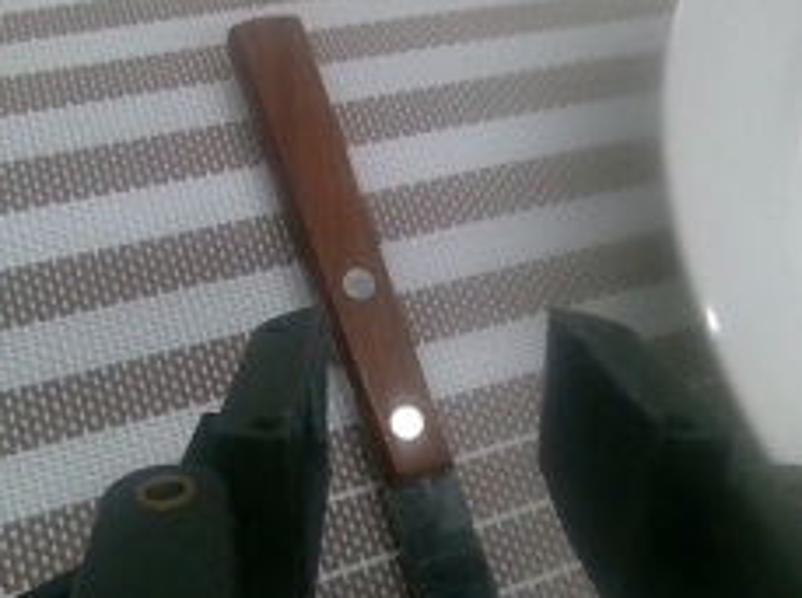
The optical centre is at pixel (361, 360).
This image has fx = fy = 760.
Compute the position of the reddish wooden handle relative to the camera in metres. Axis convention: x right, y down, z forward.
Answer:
(-0.006, -0.024, 0.146)
